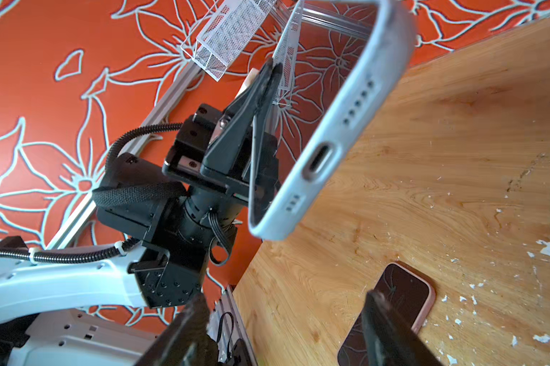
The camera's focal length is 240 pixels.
* **required lateral move for the phone near (406,289):** Right
* **forward distance from fingertips along the gripper's pointing direction to the phone near (406,289):** 5.7 inches
